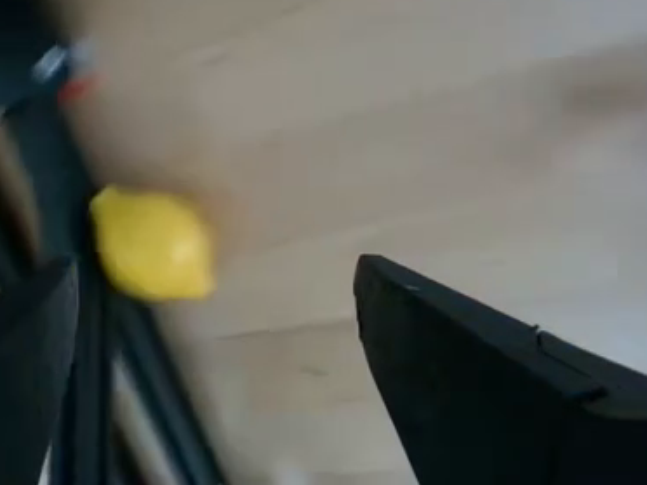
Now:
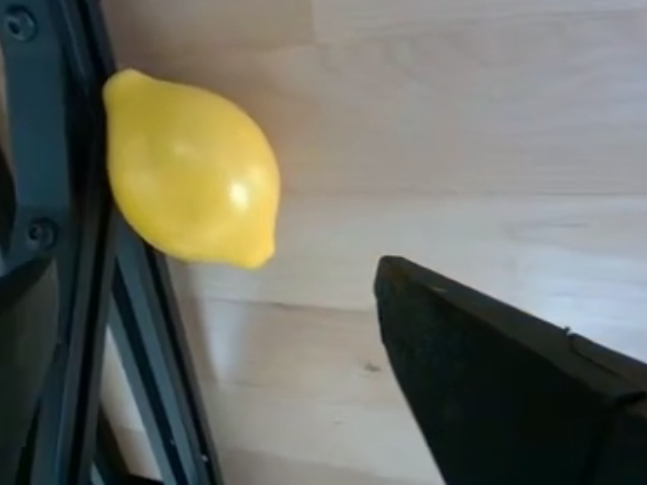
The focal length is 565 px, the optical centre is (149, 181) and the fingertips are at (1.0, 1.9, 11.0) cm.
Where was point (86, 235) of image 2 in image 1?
[91, 303]
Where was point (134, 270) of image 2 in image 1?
[130, 318]
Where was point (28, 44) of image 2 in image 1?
[43, 183]
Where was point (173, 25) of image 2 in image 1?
[128, 156]
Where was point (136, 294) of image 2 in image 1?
[134, 334]
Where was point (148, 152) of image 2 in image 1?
[124, 237]
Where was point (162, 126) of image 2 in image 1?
[130, 221]
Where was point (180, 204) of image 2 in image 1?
[146, 265]
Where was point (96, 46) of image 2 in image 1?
[85, 180]
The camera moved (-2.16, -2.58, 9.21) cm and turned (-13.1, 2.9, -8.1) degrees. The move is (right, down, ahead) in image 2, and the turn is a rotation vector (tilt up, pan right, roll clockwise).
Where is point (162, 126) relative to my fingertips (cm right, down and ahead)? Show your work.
Match in image 1: (130, 221)
Lens distortion: small
Corrected for the turn = (130, 221) rotated by (13.1, -2.9, 8.1) degrees = (105, 86)
Parallax in x = 105 - 162 = -57 px
Pixels from centre = 105 - 149 = -44 px
Depth = (focal length * move right - pixels from centre * move ahead) / parallax = (565 * (-2.16) - (-44) * 9.21) / (-57) = (-1220.4 - (-405.24)) / (-57) = -815.16 / (-57) = 14.3 cm
Right of the camera = (x - centre x) * depth / focal length = (162 - 149) * 14.3 / 565 = 0.3 cm
Down from the camera = (y - centre y) * depth / focal length = (126 - 181) * 14.3 / 565 = -1.4 cm
Offset = (right, down, depth) - fingertips = (0.3, -1.4, 14.3) - (1.0, 1.9, 11.0) = (-0.7, -3.3, 3.3) cm
Is that point where the fingertips would close? no
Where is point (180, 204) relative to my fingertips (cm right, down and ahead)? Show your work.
Match in image 1: (146, 265)
Lens distortion: small
Corrected for the turn = (146, 265) rotated by (13.1, -2.9, 8.1) degrees = (115, 132)
Parallax in y = 132 - 204 = -72 px
Pixels from centre = 132 - 181 = -49 px
Depth = (focal length * move down - pixels from centre * move ahead) / parallax = (565 * (-2.58) - (-49) * 9.21) / (-72) = (-1457.7 - (-451.29)) / (-72) = -1006.41 / (-72) = 14.0 cm
Right of the camera = (x - centre x) * depth / focal length = (180 - 149) * 14.0 / 565 = 0.8 cm
Down from the camera = (y - centre y) * depth / focal length = (204 - 181) * 14.0 / 565 = 0.6 cm
Offset = (right, down, depth) - fingertips = (0.8, 0.6, 14.0) - (1.0, 1.9, 11.0) = (-0.2, -1.3, 3.0) cm
Is that point where the fingertips would close? no
